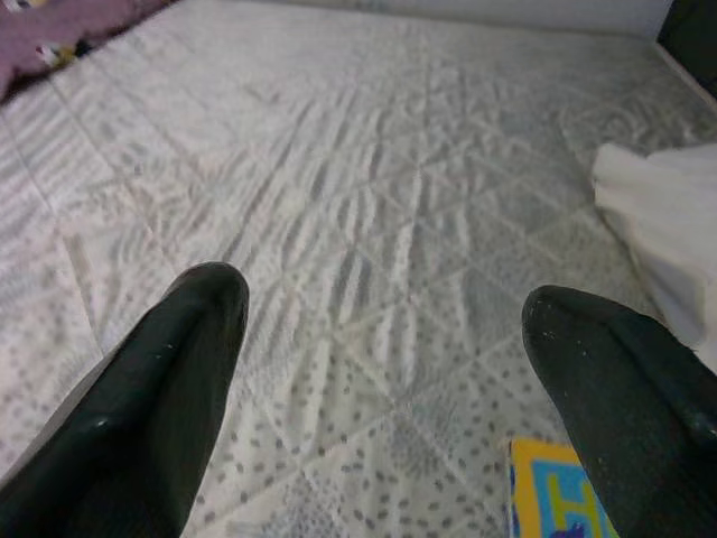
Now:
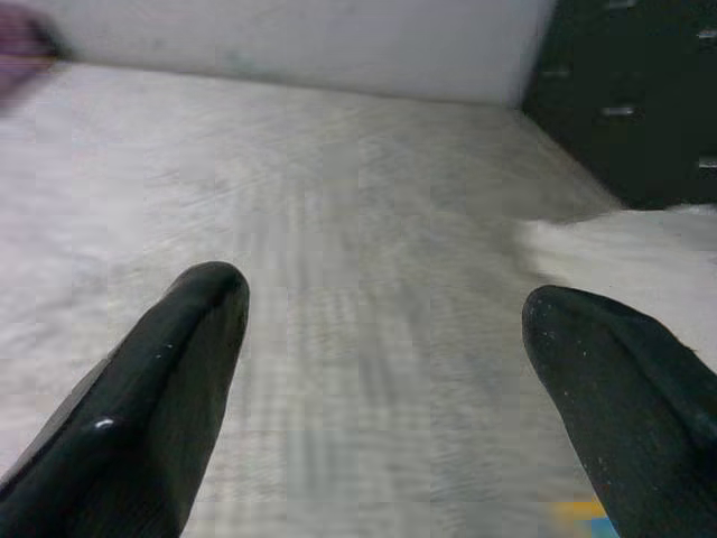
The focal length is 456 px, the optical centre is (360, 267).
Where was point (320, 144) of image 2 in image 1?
[402, 69]
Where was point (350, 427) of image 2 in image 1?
[327, 323]
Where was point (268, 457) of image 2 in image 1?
hidden
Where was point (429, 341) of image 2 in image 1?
[445, 260]
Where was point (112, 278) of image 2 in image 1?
[163, 169]
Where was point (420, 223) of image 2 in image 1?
[483, 149]
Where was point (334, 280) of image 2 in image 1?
[365, 193]
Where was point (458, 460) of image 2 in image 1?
[431, 375]
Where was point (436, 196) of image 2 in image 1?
[513, 125]
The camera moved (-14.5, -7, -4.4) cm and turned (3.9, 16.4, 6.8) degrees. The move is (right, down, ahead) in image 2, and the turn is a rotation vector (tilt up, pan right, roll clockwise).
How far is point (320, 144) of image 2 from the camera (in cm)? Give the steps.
Same point in image 1: (402, 69)
Lens distortion: small
Without the rotation = (402, 69) rotated by (-3.9, -16.4, -6.8) degrees = (249, 105)
Parallax in x = 249 - 320 = -71 px
Pixels from centre = 249 - 360 = -111 px
Depth = (focal length · move right - pixels from centre · move ahead) / parallax = (456 · (-14.5) - (-111) · (-4.4)) / (-71) = (-6612 - 488.4) / (-71) = -7100.4 / (-71) = 100.0 cm
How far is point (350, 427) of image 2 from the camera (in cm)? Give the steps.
Same point in image 1: (327, 323)
Lens distortion: small
Without the rotation = (327, 323) rotated by (-3.9, -16.4, -6.8) degrees = (198, 372)
Parallax in x = 198 - 350 = -152 px
Pixels from centre = 198 - 360 = -162 px
Depth = (focal length · move right - pixels from centre · move ahead) / parallax = (456 · (-14.5) - (-162) · (-4.4)) / (-152) = (-6612 - 712.8) / (-152) = -7324.8 / (-152) = 48.2 cm
